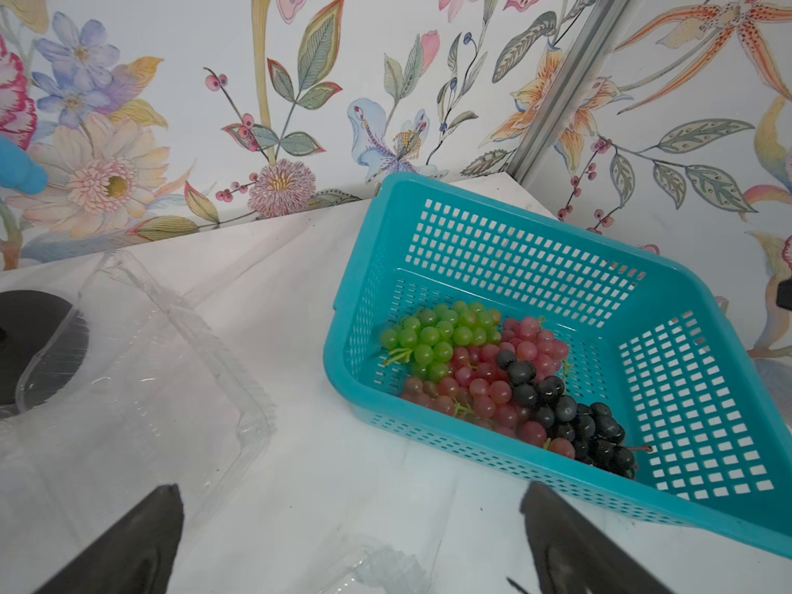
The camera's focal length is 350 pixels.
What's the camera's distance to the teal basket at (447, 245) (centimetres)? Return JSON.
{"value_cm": 40.5}
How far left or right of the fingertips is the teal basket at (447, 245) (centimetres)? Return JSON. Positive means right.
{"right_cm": 10.7}
